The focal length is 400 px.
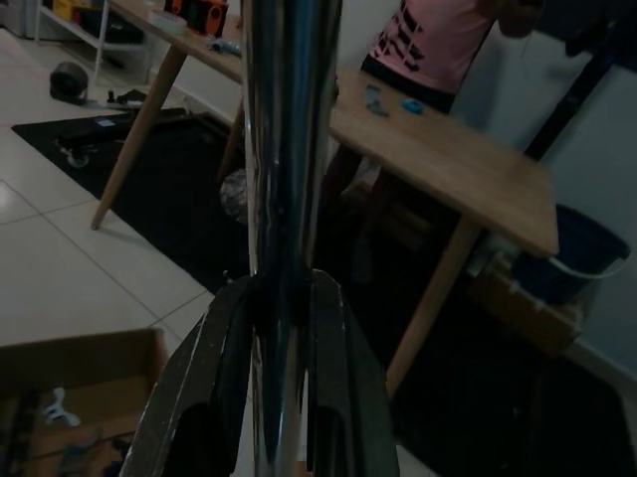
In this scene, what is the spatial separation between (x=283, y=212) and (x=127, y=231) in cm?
136.3

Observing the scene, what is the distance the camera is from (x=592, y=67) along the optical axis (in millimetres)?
1151

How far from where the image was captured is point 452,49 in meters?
1.142

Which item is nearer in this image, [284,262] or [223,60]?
[284,262]

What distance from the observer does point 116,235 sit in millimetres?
1273

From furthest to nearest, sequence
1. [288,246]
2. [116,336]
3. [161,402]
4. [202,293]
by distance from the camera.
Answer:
1. [202,293]
2. [116,336]
3. [288,246]
4. [161,402]

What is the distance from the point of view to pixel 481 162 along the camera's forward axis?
3.040ft

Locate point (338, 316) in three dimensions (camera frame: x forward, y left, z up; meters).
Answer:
(0.082, -0.004, -0.017)

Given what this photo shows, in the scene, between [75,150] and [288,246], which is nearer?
[288,246]

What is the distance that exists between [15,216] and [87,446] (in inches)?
30.26

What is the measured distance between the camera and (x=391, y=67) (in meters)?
1.225

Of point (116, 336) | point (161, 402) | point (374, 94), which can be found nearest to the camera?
point (161, 402)

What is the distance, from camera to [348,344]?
0.076 meters

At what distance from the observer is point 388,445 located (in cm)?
6.6

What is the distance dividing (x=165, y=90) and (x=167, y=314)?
597 millimetres

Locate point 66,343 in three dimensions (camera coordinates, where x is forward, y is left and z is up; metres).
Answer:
(0.771, 0.483, -0.209)

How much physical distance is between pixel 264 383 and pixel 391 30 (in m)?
1.303

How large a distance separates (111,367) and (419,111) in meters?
0.972

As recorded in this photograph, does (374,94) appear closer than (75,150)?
Yes

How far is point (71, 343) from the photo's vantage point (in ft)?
2.544

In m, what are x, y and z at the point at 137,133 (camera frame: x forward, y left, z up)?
(1.094, 0.491, 0.275)

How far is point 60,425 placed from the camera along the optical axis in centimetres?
79.4

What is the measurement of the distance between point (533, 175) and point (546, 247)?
42.6 centimetres
